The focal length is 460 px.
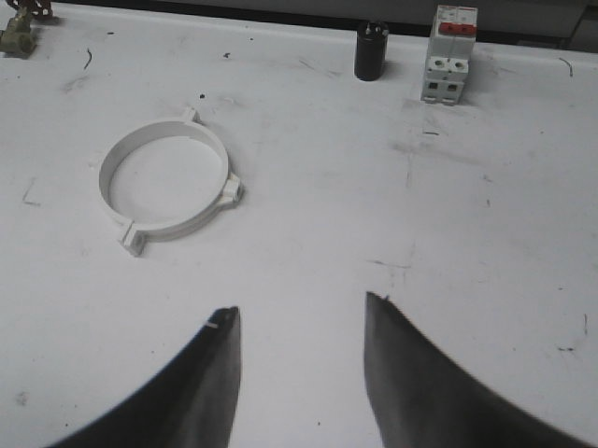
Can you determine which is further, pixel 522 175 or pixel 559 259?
pixel 522 175

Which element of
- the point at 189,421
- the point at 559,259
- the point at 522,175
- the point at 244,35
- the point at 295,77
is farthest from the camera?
the point at 244,35

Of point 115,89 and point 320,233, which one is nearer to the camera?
point 320,233

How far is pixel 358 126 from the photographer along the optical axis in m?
0.445

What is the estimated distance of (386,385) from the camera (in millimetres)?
94

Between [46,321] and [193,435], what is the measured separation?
1.130ft

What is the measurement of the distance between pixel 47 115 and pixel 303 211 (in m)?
0.289

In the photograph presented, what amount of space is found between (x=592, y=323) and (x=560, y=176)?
0.427ft

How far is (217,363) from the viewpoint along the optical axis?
8.8cm

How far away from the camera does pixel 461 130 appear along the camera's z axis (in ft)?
1.426

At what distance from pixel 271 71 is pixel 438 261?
0.871ft

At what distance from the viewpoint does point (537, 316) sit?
0.341m

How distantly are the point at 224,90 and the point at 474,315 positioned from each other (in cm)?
32.1

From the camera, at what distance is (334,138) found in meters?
0.439

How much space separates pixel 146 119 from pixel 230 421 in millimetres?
414

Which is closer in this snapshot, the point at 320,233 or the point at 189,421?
the point at 189,421

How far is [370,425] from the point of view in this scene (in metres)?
0.310

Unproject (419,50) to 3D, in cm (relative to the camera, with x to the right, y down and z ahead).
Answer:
(13.1, -17.3, 49.3)

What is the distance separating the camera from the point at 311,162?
0.426 meters

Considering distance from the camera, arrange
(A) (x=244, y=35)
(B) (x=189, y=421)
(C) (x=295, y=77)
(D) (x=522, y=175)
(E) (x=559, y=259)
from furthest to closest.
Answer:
(A) (x=244, y=35)
(C) (x=295, y=77)
(D) (x=522, y=175)
(E) (x=559, y=259)
(B) (x=189, y=421)

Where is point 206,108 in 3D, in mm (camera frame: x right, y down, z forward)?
(-91, -106, 468)

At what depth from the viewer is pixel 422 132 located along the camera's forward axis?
1.431ft

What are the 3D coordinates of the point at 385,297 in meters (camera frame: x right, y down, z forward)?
(0.069, 0.065, 0.355)
